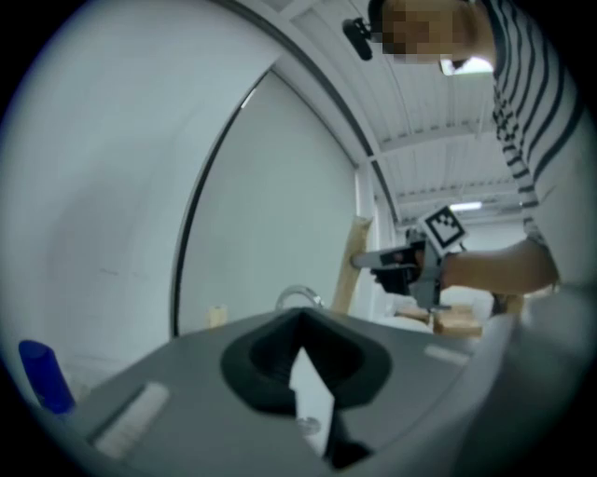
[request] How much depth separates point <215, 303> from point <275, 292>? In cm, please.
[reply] 20
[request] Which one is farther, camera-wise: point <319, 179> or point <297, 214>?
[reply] point <319, 179>
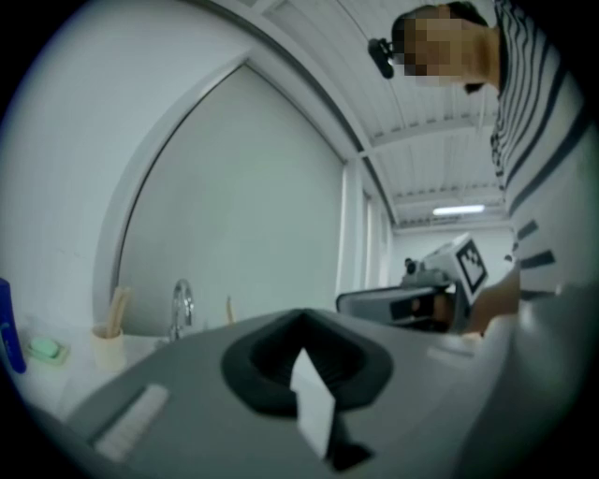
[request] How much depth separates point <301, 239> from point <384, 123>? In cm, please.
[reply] 32
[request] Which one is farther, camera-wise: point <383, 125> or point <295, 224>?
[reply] point <383, 125>
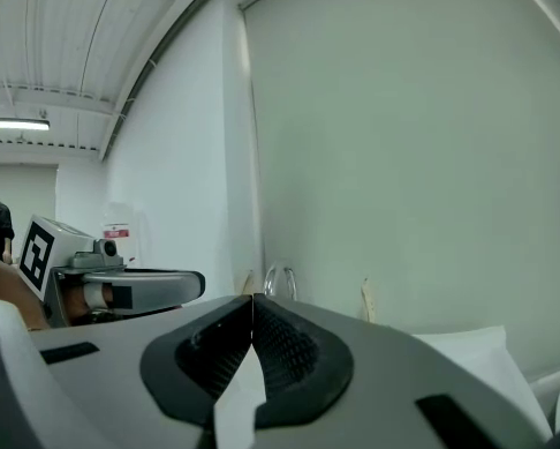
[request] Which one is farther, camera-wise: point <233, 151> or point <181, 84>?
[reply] point <181, 84>
